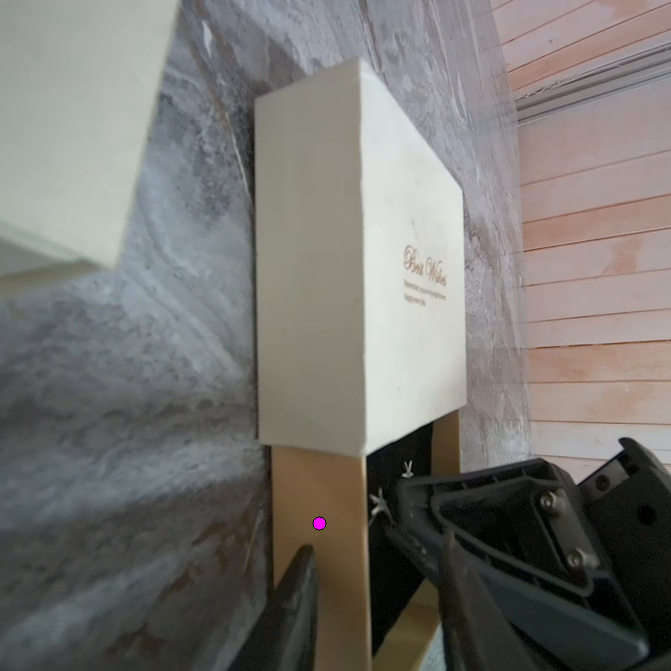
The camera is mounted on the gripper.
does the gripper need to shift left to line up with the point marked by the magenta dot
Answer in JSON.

{"result": true}

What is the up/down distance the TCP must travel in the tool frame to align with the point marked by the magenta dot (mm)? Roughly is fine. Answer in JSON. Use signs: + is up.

{"up_mm": 6}

